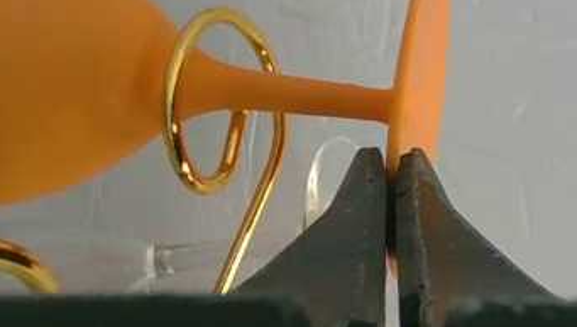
Q1. If I'm looking through this camera, how far away is point (36, 216)?
A1. 47.0cm

Q2. point (56, 127) or point (198, 270) nearer to camera
A2. Point (56, 127)

Q3. i need the depth for point (313, 188)
A3. 39.8cm

Q4. distance from point (38, 166) to point (291, 197)?
A4. 22.2cm

Q5. How far would I have to move to get from point (313, 188) to point (198, 270) in a straight line?
A5. 8.4cm

